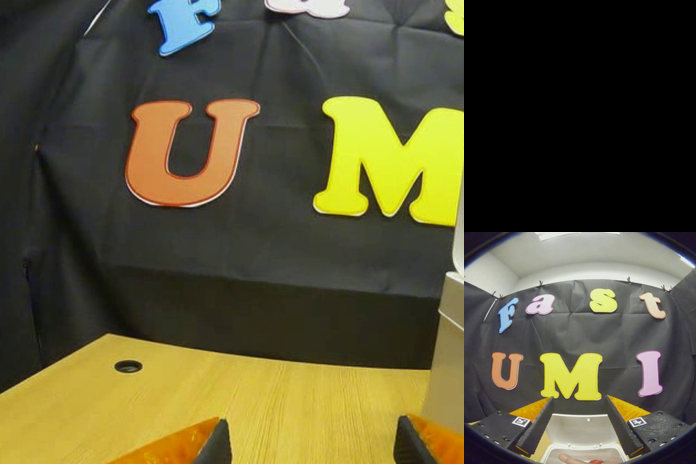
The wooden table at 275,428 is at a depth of 0.390 metres.
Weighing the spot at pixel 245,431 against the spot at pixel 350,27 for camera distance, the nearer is the spot at pixel 245,431.
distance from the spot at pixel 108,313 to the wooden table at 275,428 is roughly 0.467 metres
